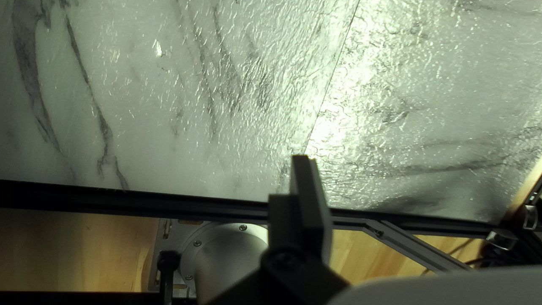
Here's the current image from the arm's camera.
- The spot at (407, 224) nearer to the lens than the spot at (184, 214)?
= no
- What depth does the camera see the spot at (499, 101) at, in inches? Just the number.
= 20.8
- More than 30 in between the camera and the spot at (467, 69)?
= no
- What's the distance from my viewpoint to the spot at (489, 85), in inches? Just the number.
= 20.2
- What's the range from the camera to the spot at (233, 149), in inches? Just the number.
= 19.0
